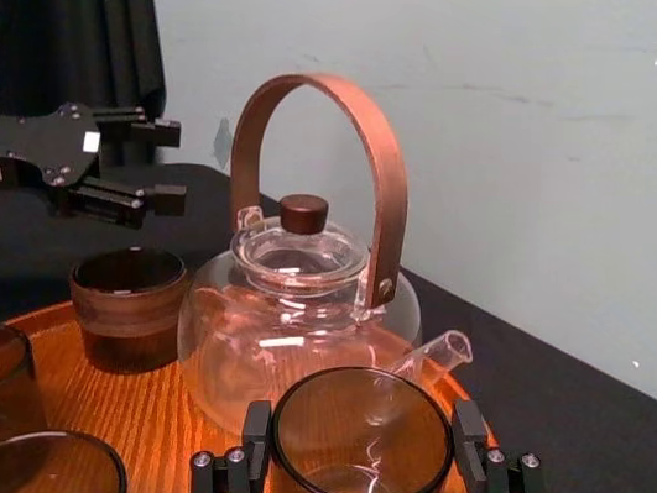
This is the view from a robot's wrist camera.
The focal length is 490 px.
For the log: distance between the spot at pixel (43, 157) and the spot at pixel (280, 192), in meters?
0.410 m
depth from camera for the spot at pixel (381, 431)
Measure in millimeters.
194 mm
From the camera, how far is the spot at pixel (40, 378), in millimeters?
309 mm
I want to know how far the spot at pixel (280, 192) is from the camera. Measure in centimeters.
69.9 cm
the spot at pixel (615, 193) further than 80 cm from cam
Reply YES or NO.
NO
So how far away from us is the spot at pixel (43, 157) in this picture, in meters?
0.303 m
